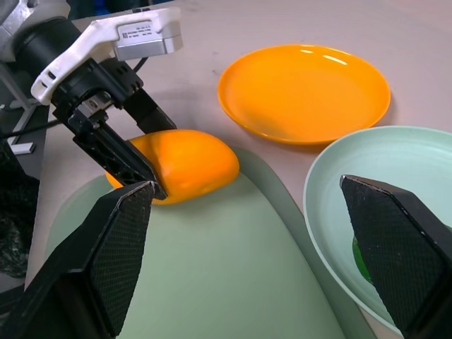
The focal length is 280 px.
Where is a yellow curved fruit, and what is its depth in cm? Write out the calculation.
Pixel: (195, 164)
Edge pixels: (177, 129), (199, 195)
Size in pixels = √((199 − 177)² + (195 − 129)²) = 70 px
Actual size ≈ 5.6 cm
Distance = focal length × actual size ÷ size in pixels = 280 × 5.6 ÷ 70 = 22.4 cm
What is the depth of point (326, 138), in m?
0.275
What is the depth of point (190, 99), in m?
0.364
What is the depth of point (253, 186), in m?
0.253
